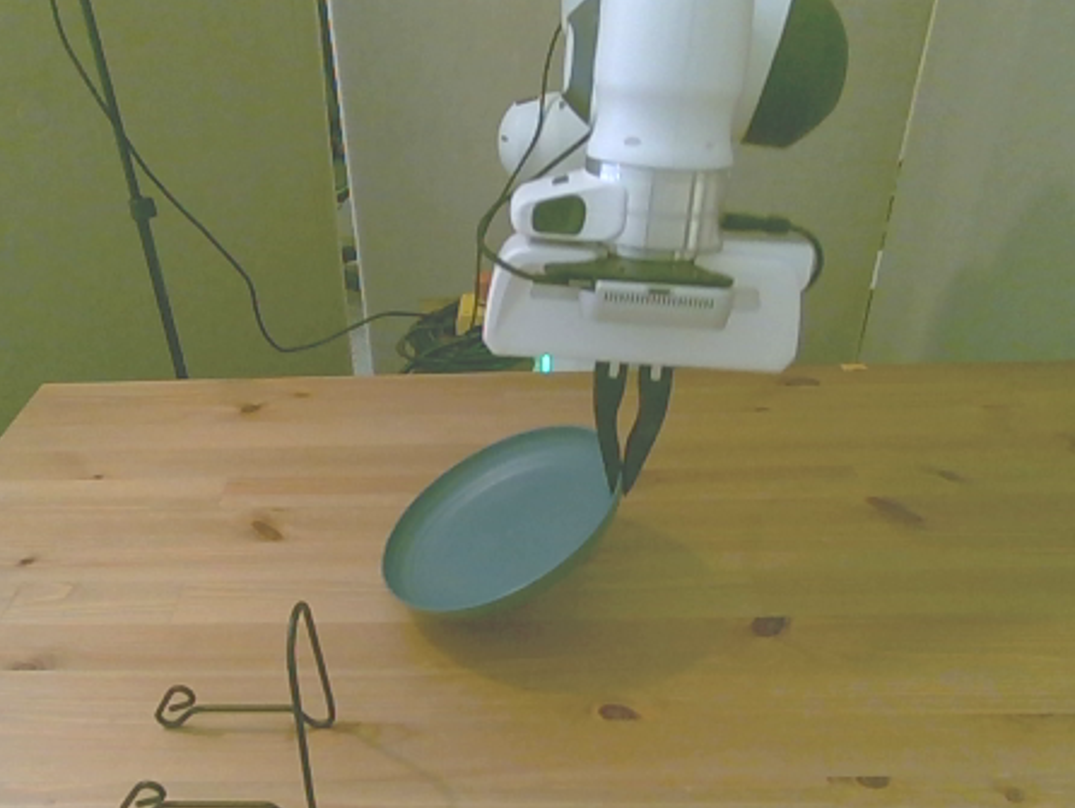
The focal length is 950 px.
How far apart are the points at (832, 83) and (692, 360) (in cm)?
19.3
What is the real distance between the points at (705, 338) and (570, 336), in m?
0.084
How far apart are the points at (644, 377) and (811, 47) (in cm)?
22.3
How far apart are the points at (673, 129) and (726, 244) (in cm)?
9.1
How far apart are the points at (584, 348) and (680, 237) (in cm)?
9.3
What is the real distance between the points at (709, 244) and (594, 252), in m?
0.067
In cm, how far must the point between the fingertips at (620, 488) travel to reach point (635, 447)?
3.8
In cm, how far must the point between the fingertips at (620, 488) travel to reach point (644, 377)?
8.7
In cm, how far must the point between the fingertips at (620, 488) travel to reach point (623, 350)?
10.8
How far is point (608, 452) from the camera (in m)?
0.634
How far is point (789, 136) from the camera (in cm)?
61.1
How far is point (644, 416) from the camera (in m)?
0.622
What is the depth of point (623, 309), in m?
0.587
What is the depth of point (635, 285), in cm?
58.3
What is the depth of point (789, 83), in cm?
58.4
